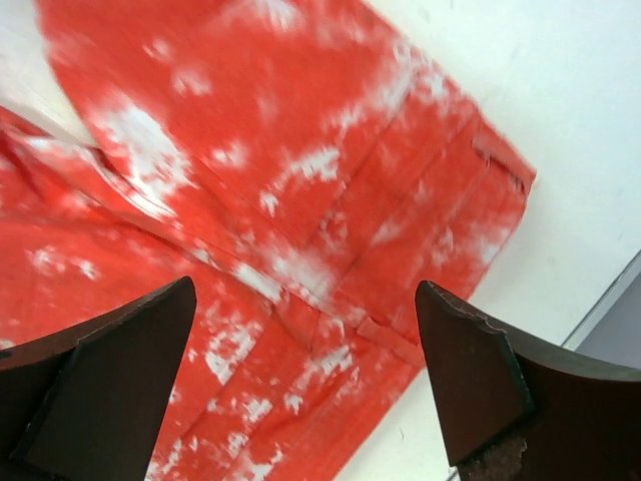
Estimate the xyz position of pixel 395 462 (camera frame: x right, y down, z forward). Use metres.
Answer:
(0.060, 0.173, 0.313)

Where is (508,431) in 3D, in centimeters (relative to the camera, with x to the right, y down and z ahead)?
(3.8, 3.7, 7.8)

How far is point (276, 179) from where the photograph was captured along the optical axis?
296mm

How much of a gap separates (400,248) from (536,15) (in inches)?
8.15

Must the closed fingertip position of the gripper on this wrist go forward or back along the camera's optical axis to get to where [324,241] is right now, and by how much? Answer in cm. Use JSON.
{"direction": "forward", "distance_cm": 14.3}

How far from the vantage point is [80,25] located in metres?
0.272

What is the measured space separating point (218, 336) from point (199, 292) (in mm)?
37

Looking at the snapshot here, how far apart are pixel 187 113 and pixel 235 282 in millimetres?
131

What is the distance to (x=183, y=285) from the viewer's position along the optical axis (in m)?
0.139

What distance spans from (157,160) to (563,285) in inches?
12.58

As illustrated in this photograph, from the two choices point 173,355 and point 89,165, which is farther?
point 89,165

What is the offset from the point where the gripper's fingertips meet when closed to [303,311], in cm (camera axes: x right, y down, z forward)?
(-0.6, 3.1, 13.9)

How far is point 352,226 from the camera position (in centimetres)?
29.1

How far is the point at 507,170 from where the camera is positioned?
0.891 ft

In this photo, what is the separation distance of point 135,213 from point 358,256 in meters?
0.159

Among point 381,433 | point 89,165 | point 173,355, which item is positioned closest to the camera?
point 173,355

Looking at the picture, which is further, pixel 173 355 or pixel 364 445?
pixel 364 445

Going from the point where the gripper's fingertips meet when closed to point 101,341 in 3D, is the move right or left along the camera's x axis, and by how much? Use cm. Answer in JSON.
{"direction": "left", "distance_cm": 4.3}

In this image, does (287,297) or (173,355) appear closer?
(173,355)

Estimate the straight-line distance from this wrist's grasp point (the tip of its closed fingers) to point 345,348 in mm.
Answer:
154

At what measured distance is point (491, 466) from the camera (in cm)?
8.6

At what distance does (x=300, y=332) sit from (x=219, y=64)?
0.207 metres

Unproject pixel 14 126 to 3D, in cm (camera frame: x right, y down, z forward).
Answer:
(-21.7, -8.5, 27.4)

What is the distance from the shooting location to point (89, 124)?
0.887 ft

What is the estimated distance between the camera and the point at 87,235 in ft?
0.912

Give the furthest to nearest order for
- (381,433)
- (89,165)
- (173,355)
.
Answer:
(381,433), (89,165), (173,355)

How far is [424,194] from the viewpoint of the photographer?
0.277m
